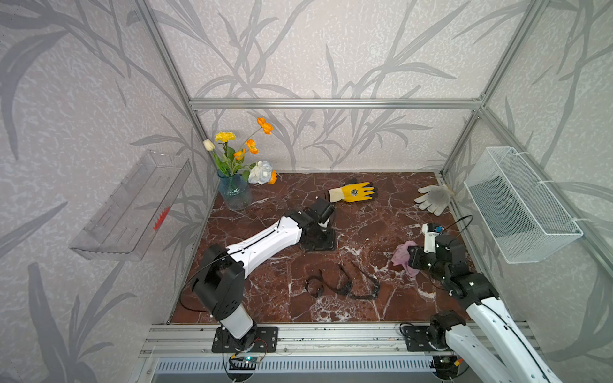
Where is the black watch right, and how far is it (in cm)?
(376, 293), 80.5 cm
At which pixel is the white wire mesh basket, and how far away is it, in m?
(498, 190), 0.989 m
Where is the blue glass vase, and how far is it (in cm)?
(237, 197), 102.4 cm
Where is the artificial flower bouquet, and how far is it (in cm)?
(260, 172), 83.2 cm
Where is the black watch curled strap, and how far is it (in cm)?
(314, 286), 86.2 cm
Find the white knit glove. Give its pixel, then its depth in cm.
(436, 198), 112.0 cm
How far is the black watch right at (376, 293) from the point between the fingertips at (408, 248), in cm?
18.9
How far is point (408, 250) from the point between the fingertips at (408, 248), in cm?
1.4
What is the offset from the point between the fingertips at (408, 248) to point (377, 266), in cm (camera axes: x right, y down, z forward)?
-8.1, 9.7, 10.8
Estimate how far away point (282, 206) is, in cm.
110.1
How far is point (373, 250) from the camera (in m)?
0.955
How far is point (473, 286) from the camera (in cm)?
53.5
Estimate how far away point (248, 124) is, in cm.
106.1
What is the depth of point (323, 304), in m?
0.822
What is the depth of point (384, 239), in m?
0.988
